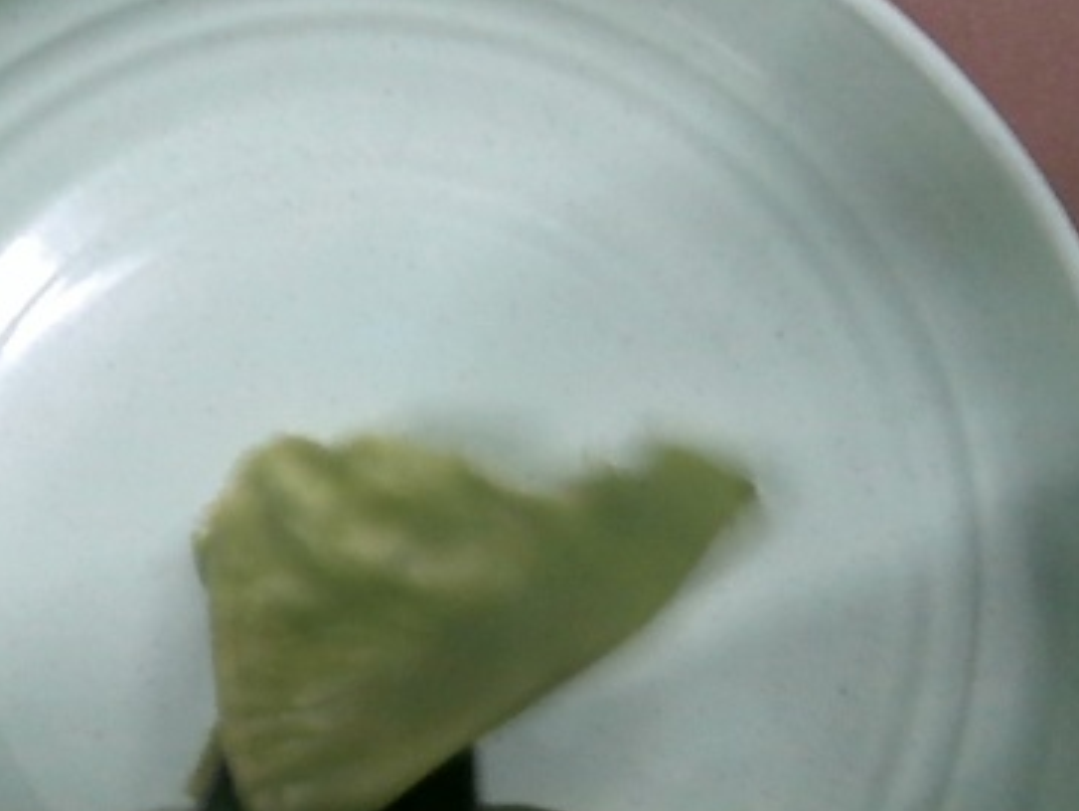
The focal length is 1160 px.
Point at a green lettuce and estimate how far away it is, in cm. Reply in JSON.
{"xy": [427, 609], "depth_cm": 13.6}
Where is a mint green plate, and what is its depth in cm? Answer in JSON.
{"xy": [368, 117], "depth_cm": 15.2}
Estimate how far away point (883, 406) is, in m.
0.148
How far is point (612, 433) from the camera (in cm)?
15.4
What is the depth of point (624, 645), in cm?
15.4
